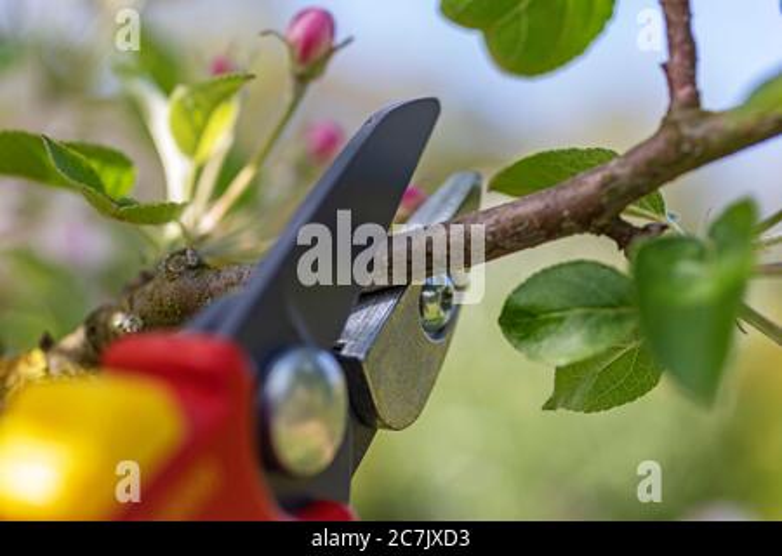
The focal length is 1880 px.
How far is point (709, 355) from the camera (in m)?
0.246
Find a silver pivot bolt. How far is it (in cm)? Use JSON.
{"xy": [304, 410], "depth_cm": 25.6}
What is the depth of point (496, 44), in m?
0.371
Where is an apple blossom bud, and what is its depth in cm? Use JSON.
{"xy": [311, 37], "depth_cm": 41.5}
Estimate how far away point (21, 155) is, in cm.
39.5
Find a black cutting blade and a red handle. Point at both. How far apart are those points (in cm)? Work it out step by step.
Black cutting blade: at (324, 304), depth: about 29.2 cm
Red handle: at (207, 435), depth: about 23.1 cm
Gap across the image: about 1.9 cm
Depth gap = 29.2 - 23.1 = 6.1 cm
Distance = sqrt(gap across the image^2 + depth gap^2) = sqrt(1.9^2 + 6.1^2) = 6.4 cm
